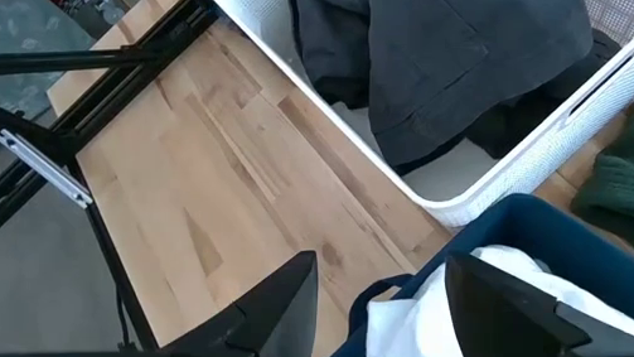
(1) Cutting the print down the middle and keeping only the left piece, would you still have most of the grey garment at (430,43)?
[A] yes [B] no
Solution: B
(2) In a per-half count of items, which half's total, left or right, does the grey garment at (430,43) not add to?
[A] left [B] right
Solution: A
